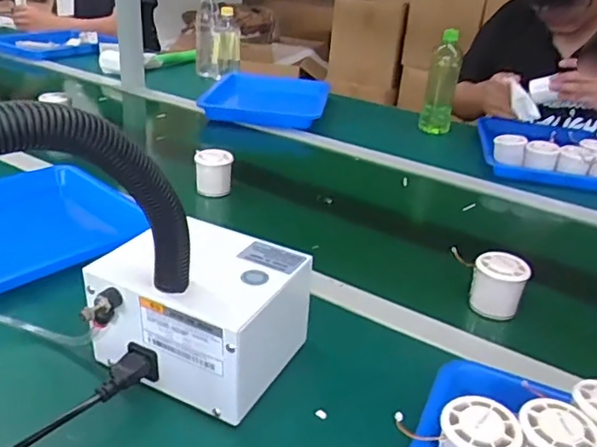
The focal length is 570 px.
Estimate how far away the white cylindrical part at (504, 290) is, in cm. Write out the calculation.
Edge pixels: (500, 251), (500, 321)
Physical size ≈ 7.8 cm
Apparent size = 321 - 251 = 70 px
Depth = focal length · physical size / apparent size = 570 · 7.8 / 70 = 63.5 cm
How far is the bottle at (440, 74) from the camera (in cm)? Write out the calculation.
Edge pixels: (453, 28), (432, 134)
Physical size ≈ 23.2 cm
Apparent size = √((453 - 432)² + (134 - 28)²) = 108 px
Depth = focal length · physical size / apparent size = 570 · 23.2 / 108 = 122.4 cm
